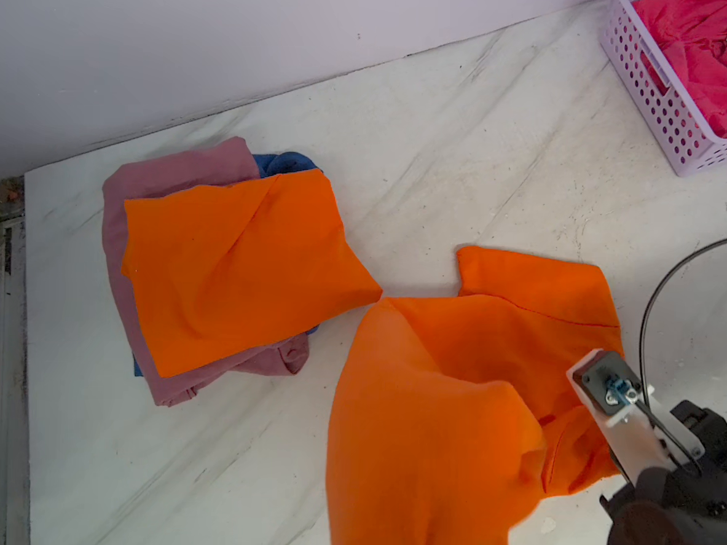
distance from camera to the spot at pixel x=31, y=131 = 585 mm
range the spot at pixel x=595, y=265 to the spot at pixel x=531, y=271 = 76 mm
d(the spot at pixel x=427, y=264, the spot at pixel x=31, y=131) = 515 mm
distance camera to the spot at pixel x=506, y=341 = 426 mm
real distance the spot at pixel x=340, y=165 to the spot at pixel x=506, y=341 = 298 mm
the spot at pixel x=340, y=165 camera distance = 553 mm
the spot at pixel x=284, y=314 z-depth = 420 mm
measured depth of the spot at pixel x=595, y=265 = 444 mm
